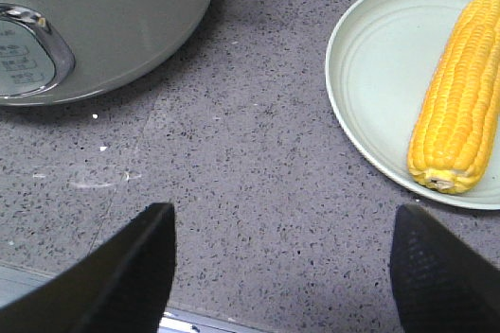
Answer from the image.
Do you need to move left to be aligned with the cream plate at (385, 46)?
No.
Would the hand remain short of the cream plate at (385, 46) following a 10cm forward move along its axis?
Yes.
